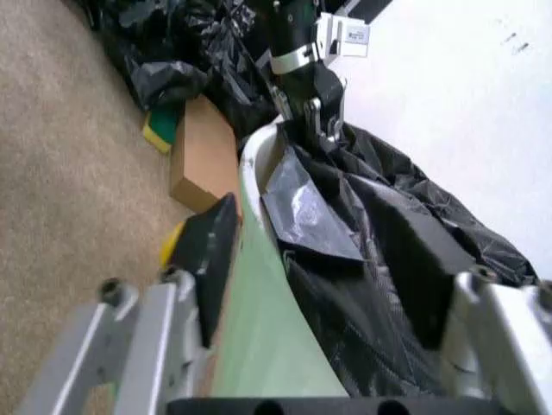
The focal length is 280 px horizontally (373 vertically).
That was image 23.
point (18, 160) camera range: 41.1 centimetres
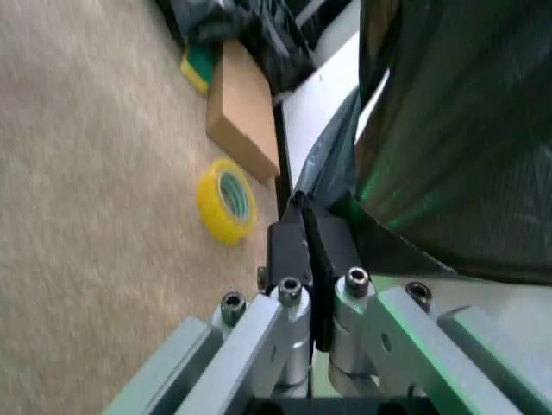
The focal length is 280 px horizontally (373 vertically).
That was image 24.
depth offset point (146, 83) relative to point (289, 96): -38.2 centimetres
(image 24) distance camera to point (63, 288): 29.4 centimetres
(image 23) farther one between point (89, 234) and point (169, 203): Point (169, 203)
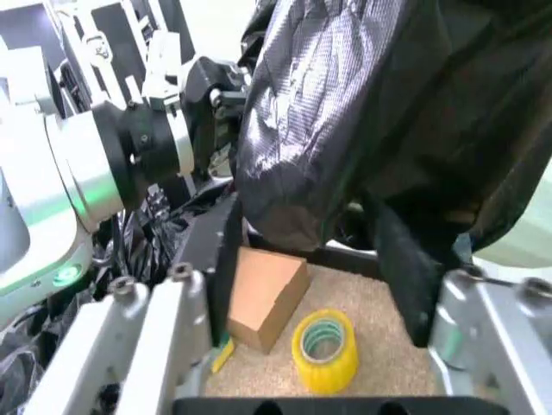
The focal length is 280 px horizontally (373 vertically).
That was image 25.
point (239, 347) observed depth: 63.8 centimetres
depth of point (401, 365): 48.7 centimetres
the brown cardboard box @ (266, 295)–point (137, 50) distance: 85.0 centimetres
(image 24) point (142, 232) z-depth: 39.8 centimetres
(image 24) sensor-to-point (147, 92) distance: 50.2 centimetres
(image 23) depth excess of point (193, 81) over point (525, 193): 25.4 centimetres
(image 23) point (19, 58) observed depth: 46.9 centimetres
